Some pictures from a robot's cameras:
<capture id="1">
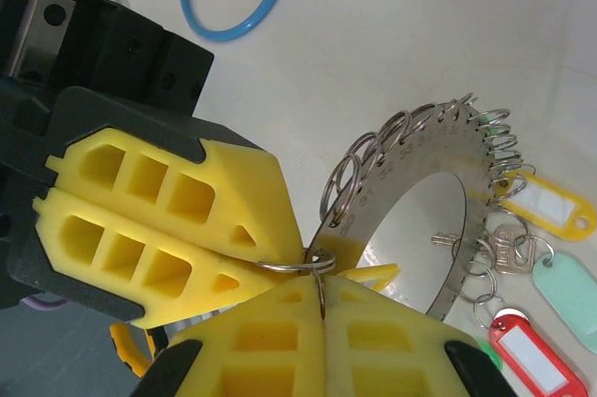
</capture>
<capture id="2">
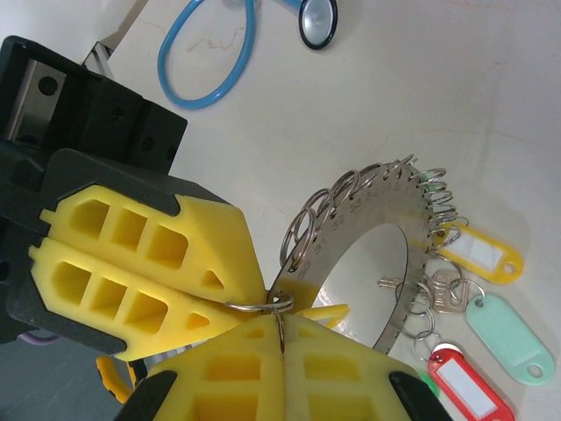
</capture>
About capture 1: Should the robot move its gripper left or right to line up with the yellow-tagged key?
right
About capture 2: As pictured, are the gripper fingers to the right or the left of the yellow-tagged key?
left
